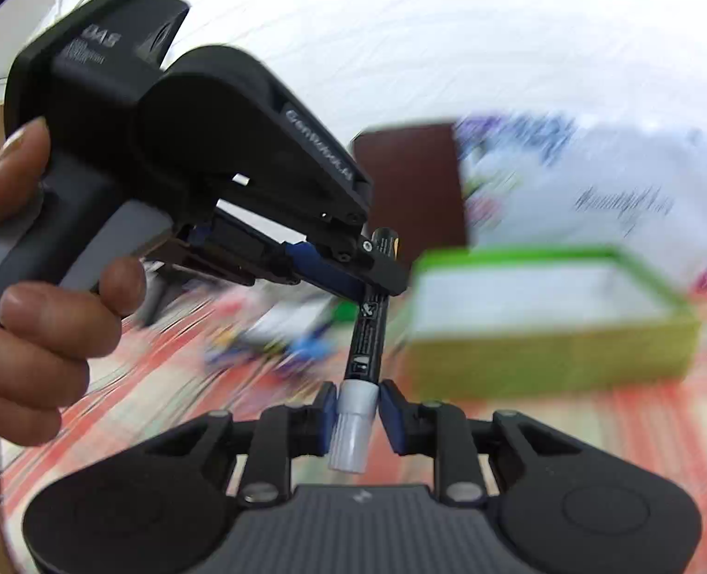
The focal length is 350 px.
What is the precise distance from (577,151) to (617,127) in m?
0.075

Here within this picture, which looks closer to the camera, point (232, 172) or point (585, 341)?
point (232, 172)

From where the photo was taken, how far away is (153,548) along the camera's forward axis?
0.034 m

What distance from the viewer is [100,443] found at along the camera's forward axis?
232mm

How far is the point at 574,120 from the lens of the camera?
0.333 metres

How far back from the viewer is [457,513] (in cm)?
4.7

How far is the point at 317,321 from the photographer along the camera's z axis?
39.3cm

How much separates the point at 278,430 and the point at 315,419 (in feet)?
0.058

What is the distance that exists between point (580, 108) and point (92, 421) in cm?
67.7

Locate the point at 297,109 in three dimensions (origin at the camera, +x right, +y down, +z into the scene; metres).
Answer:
(-0.016, -0.050, 0.087)

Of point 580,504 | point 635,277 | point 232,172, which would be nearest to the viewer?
point 580,504

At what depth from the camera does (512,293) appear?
0.387 meters

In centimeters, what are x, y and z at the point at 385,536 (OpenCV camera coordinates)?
(0.5, 3.8, 4.3)

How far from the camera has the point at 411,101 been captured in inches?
16.64

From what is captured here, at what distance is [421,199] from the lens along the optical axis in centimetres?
44.6

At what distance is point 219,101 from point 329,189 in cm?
4.5

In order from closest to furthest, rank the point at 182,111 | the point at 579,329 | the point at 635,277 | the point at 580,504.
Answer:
the point at 580,504, the point at 182,111, the point at 579,329, the point at 635,277

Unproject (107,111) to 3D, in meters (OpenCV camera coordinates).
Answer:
(-0.068, -0.050, 0.068)

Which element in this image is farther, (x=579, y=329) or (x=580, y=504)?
(x=579, y=329)

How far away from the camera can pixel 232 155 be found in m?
0.092

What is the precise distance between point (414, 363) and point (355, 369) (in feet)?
0.334

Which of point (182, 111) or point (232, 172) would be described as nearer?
point (182, 111)

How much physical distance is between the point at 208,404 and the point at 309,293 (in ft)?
0.653
